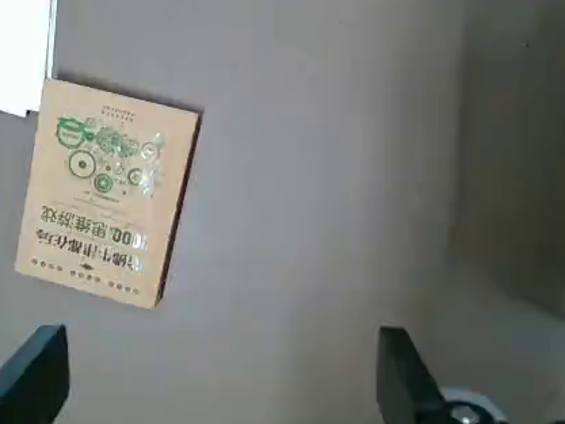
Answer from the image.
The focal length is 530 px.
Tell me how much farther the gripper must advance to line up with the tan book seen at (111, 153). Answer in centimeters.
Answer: That'd be 42.0 centimeters.
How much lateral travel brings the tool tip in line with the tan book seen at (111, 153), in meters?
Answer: 0.155 meters to the left.
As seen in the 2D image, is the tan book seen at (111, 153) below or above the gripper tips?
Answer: In the 2D image, the tan book seen at (111, 153) is above the gripper tips.
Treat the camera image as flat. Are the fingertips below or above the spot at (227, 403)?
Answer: The fingertips appear above the spot at (227, 403) in the camera image.
